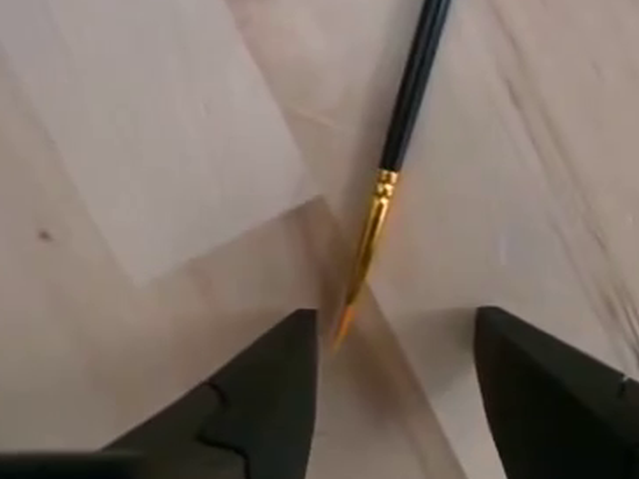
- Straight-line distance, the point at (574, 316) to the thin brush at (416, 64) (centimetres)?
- Around 5.3cm, point to point.
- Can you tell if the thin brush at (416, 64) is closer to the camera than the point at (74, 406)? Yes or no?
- Yes.
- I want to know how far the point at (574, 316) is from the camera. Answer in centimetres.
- That's 10.0cm.
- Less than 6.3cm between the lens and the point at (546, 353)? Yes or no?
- No.
